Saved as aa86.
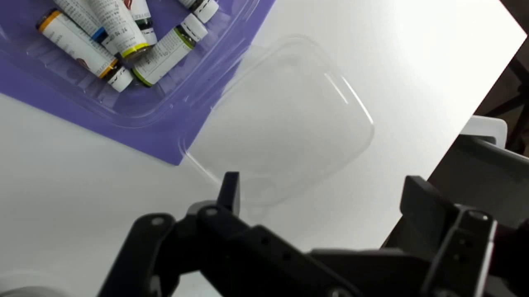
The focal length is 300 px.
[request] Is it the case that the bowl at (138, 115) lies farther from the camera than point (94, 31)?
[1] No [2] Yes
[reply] [2]
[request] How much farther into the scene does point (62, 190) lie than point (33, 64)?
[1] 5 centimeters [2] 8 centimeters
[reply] [1]
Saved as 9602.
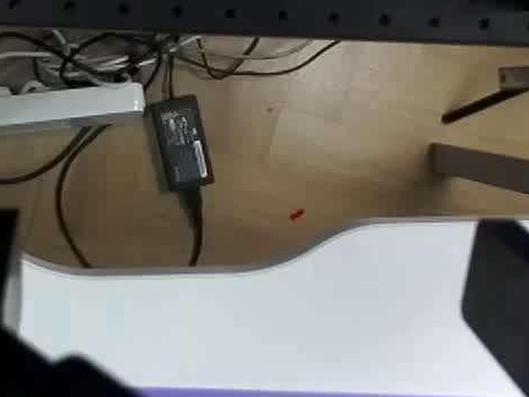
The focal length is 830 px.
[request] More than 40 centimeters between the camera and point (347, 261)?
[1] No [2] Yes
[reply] [2]
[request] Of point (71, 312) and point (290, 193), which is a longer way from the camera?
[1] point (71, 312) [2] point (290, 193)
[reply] [2]
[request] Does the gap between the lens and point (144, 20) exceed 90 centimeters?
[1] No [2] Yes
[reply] [1]
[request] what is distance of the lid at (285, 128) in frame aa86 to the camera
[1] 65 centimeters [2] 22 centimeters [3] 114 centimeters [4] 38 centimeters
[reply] [4]
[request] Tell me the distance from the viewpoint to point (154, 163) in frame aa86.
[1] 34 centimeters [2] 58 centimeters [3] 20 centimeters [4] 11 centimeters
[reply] [1]
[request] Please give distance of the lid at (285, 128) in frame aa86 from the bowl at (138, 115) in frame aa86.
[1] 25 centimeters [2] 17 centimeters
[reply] [2]
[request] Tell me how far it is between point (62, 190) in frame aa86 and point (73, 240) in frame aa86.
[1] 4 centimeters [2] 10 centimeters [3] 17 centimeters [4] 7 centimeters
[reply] [4]
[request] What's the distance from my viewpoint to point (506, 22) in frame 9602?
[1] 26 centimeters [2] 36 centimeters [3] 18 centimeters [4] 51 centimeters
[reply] [4]
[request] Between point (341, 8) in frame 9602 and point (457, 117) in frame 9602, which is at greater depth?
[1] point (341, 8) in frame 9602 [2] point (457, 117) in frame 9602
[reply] [2]
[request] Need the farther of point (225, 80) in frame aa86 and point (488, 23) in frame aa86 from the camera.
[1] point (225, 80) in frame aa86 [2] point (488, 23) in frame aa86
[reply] [2]
